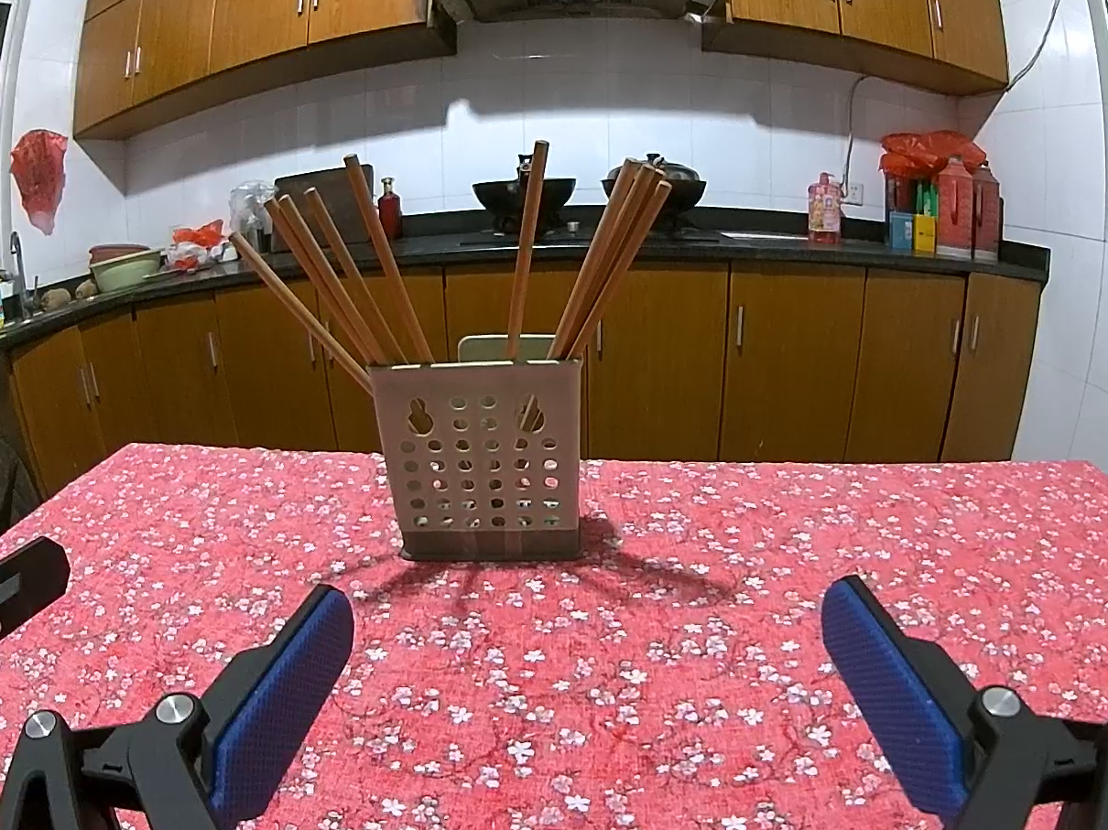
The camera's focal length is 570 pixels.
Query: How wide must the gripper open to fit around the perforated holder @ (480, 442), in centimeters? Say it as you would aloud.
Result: thirteen centimetres
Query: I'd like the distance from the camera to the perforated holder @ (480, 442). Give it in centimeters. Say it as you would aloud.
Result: thirty-five centimetres
